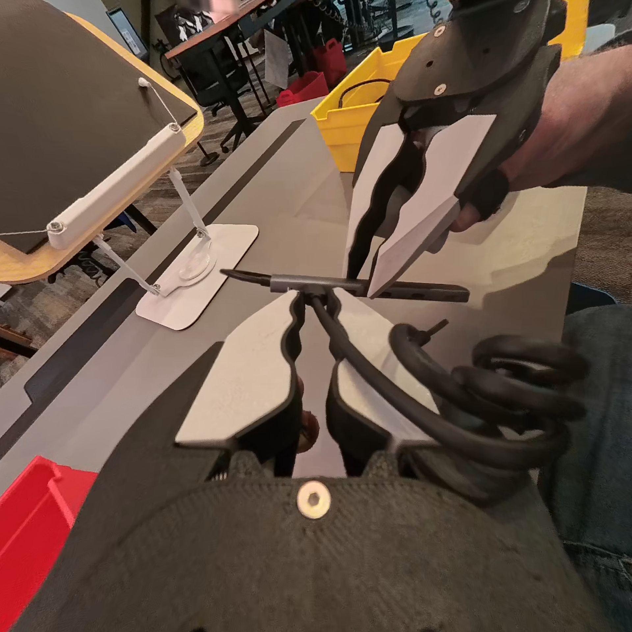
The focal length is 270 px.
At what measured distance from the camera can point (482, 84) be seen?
0.13 metres

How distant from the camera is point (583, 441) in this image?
0.684 ft

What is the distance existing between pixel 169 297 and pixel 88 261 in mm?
1316

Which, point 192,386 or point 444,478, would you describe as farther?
point 192,386

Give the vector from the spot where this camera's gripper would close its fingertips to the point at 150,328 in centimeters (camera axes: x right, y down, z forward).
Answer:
(-26.7, 3.1, 28.4)

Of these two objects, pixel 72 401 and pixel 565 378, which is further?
pixel 72 401

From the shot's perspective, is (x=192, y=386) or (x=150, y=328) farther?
(x=150, y=328)

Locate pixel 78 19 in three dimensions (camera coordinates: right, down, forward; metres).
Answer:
(-0.317, -0.396, 0.354)

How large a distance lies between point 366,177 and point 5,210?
1.205ft

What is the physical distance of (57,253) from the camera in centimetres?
28.7

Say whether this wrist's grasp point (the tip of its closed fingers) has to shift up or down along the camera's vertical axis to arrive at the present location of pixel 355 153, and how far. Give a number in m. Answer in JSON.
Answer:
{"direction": "up", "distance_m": 0.251}

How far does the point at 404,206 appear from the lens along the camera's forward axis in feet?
0.47

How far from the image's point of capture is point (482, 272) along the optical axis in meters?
0.27

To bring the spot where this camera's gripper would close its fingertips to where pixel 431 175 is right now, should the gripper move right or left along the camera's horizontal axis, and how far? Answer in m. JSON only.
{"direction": "right", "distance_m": 0.060}

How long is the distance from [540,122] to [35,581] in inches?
18.92

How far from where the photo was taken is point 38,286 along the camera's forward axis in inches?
108.28

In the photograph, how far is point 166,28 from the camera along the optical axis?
215.7 centimetres

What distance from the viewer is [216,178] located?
2.247 feet

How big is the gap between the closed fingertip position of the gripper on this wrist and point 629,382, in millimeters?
266

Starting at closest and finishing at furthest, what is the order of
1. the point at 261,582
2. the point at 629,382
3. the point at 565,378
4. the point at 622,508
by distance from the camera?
1. the point at 261,582
2. the point at 565,378
3. the point at 622,508
4. the point at 629,382

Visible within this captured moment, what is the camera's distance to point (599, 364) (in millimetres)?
229

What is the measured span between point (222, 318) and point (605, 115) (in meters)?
0.39

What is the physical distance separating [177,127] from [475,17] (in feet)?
1.14

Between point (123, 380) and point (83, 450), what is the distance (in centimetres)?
9.1

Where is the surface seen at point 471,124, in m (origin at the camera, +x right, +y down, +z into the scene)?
(0.077, -0.095, 0.131)

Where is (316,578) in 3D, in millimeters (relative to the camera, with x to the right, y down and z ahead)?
(0, 40, 40)

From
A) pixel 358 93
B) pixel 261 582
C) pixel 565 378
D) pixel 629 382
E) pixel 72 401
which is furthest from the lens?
pixel 358 93
